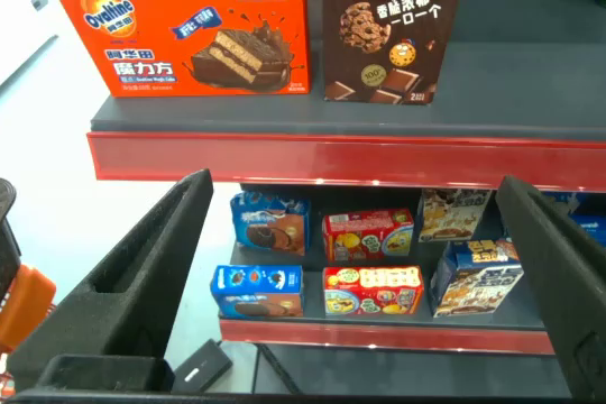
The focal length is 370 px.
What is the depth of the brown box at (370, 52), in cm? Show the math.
Actual size ≈ 5.9 cm
Opposite edges: (324, 52), (444, 52)
Size in the image = 444 - 324 = 120 px
Depth = focal length * actual size / size in the image = 370 * 5.9 / 120 = 18.2 cm
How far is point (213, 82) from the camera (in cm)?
20.4
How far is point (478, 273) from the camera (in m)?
0.367
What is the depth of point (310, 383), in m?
0.642
